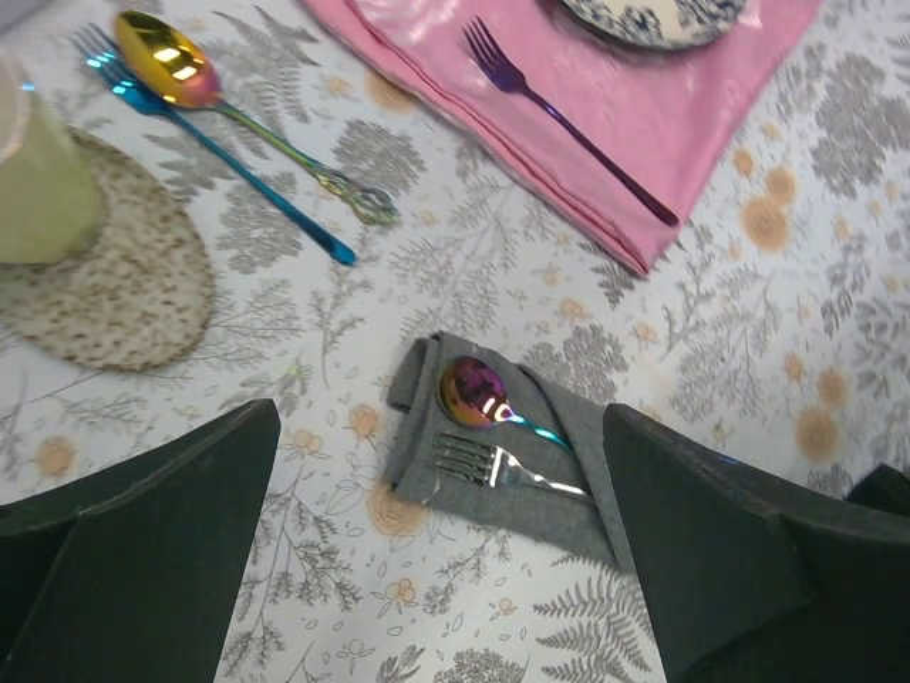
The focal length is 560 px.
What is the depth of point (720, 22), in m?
0.453
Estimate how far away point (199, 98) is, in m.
0.354
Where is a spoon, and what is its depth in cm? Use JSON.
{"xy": [162, 57], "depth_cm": 33.6}
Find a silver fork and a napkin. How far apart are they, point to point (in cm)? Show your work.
Silver fork: at (462, 458), depth ~ 33.9 cm
Napkin: at (566, 522), depth ~ 35.0 cm
Offset across the image ~ 7.8 cm
Depth offset = 35.0 - 33.9 = 1.1 cm
Total distance = sqrt(offset across the image**2 + depth offset**2) = sqrt(7.8**2 + 1.1**2) = 7.9 cm
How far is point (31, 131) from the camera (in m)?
0.235
